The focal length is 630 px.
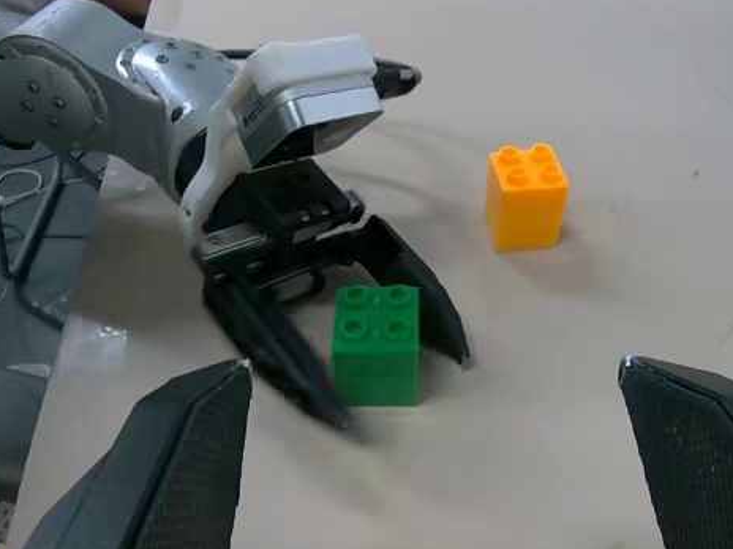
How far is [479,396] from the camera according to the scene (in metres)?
0.233

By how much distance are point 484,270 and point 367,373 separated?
0.090 m

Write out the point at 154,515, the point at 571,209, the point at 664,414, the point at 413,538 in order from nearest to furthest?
the point at 154,515 < the point at 664,414 < the point at 413,538 < the point at 571,209

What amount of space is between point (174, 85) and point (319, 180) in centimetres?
7.1

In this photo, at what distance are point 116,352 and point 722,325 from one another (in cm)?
25.8

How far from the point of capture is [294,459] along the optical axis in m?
0.219

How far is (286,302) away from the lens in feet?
0.890

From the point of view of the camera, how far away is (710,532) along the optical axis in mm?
72

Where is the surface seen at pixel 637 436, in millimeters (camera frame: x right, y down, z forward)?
(42, 25, 94)

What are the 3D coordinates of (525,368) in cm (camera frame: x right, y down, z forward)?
(6.3, 3.7, 24.1)

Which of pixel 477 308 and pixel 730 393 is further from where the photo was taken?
pixel 477 308

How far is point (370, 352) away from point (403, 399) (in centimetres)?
2.9

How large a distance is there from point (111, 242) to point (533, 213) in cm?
20.7

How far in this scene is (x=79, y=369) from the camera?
0.885 feet

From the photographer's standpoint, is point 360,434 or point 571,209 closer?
point 360,434

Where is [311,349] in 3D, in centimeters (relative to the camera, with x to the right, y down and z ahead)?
(-2.0, 2.7, 22.2)

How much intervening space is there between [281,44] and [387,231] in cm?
8.8

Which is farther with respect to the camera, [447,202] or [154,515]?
[447,202]

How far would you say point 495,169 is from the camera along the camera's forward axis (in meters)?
0.274

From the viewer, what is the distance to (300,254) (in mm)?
251

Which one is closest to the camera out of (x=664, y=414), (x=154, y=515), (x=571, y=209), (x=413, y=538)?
(x=154, y=515)

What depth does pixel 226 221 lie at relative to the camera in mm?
240

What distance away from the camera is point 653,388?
89 millimetres
